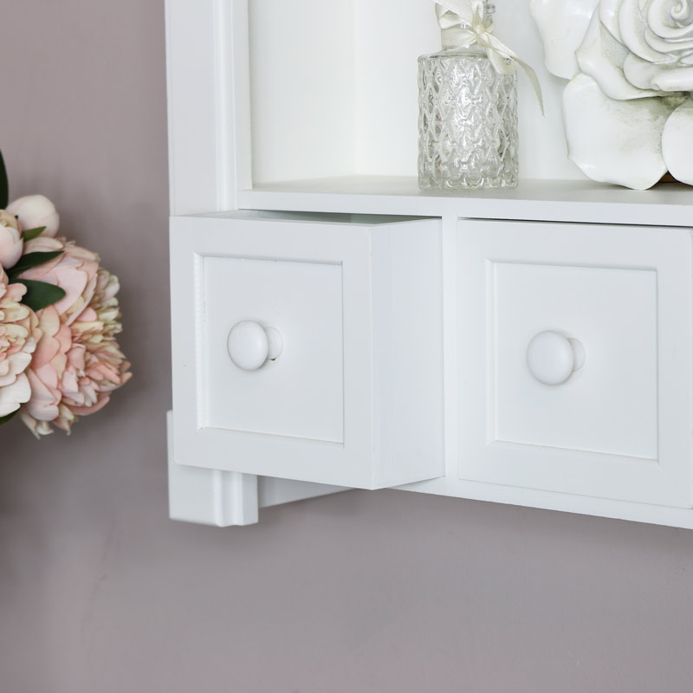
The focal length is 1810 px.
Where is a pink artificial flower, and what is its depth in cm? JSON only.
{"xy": [75, 344], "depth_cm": 103.7}
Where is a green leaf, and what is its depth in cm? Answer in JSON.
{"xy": [31, 262], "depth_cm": 103.2}
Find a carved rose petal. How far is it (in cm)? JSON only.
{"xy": [615, 134], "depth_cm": 95.1}
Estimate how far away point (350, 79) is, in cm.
110.2
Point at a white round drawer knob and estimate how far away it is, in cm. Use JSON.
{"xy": [553, 357], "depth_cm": 85.6}
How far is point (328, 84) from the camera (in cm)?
108.2
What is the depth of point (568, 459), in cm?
86.8
